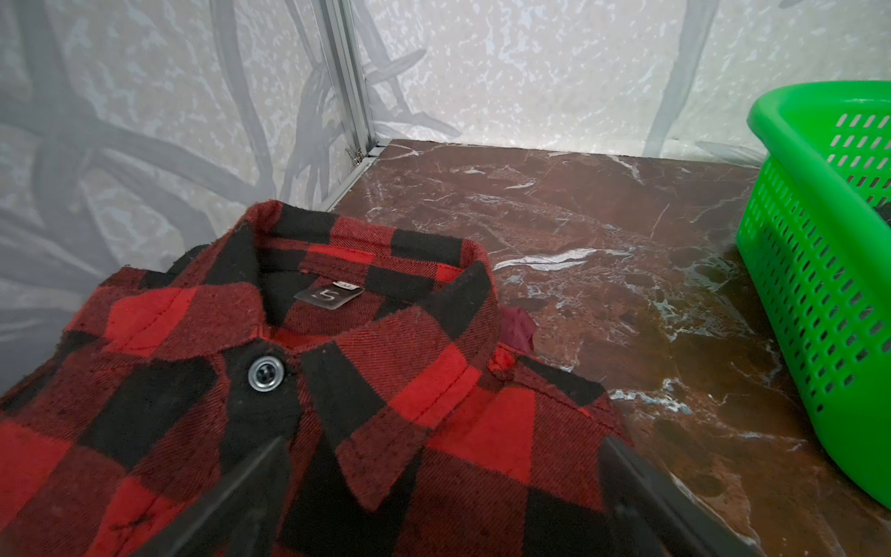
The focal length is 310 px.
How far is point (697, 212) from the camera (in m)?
0.29
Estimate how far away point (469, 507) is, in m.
0.10
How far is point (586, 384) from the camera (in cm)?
13.5
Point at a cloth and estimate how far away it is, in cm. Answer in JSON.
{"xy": [443, 436], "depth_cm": 11.6}
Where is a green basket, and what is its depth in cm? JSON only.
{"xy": [815, 236], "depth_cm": 16.0}
